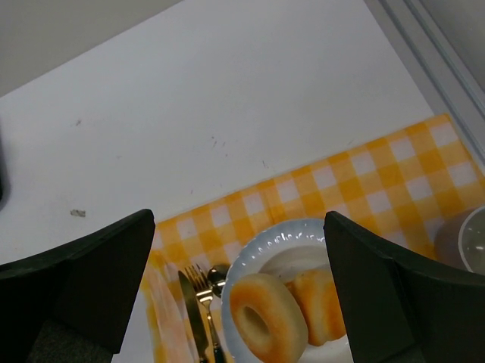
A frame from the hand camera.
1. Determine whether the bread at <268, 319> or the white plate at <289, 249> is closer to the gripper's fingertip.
The bread.
